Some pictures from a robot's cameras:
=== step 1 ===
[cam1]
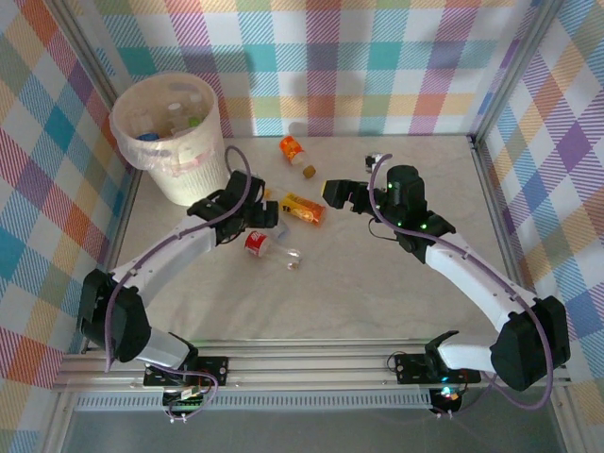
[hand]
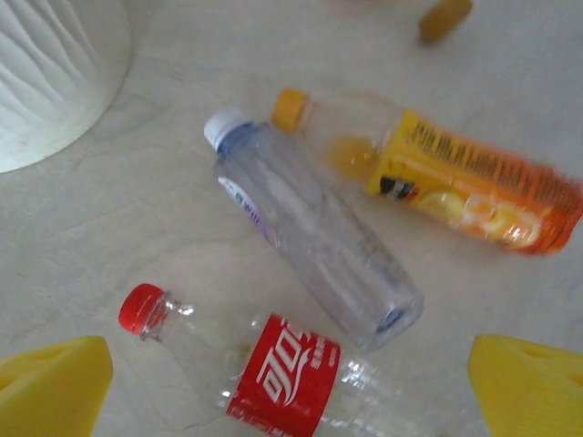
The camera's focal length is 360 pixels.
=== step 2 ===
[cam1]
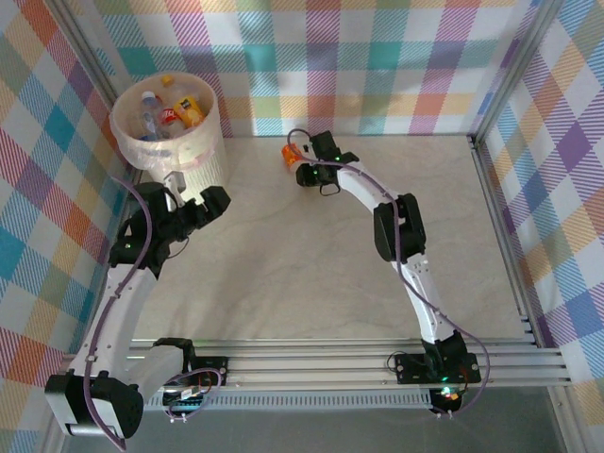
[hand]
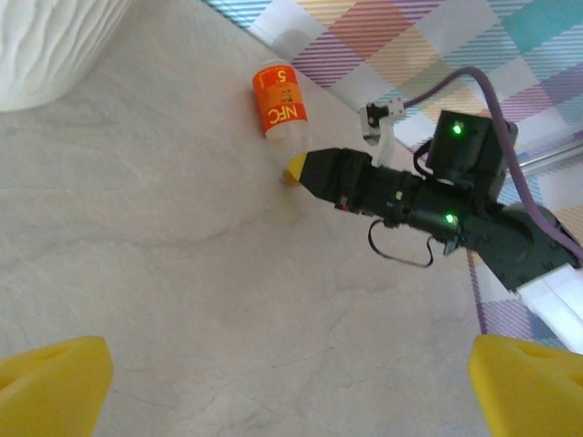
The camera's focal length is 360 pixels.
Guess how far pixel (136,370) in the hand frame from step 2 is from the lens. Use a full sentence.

The z-distance from the camera to pixel (136,370) in the hand frame from step 2 is 0.289 metres.

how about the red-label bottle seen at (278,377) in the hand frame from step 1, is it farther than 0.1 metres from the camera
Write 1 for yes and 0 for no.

1

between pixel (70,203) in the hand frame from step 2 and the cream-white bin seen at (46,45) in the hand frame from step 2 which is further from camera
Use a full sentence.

Measured from the camera, the farther of pixel (70,203) in the hand frame from step 2 and the cream-white bin seen at (46,45) in the hand frame from step 2 is pixel (70,203) in the hand frame from step 2.

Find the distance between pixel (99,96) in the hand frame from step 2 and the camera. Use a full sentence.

Pixel (99,96) in the hand frame from step 2 appears at a camera distance of 0.337 metres.

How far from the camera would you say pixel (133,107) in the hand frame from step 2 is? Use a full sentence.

As far as I can tell, pixel (133,107) in the hand frame from step 2 is 0.358 metres from the camera.

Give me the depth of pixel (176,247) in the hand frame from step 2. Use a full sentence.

Along the camera's viewing axis, pixel (176,247) in the hand frame from step 2 is 0.345 metres out.

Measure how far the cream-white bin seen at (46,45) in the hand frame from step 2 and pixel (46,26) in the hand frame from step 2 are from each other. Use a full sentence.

The direct distance between the cream-white bin seen at (46,45) in the hand frame from step 2 and pixel (46,26) in the hand frame from step 2 works out to 0.022 metres.

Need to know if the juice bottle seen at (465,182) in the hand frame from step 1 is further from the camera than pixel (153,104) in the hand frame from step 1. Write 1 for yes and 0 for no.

0

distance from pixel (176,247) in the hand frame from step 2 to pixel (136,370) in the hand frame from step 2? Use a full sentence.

The straight-line distance between pixel (176,247) in the hand frame from step 2 and pixel (136,370) in the hand frame from step 2 is 0.113 metres.

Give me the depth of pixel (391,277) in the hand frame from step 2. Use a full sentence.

The camera sees pixel (391,277) in the hand frame from step 2 at a depth of 0.585 metres.

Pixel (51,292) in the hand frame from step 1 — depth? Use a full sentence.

Pixel (51,292) in the hand frame from step 1 sits 0.249 metres from the camera.

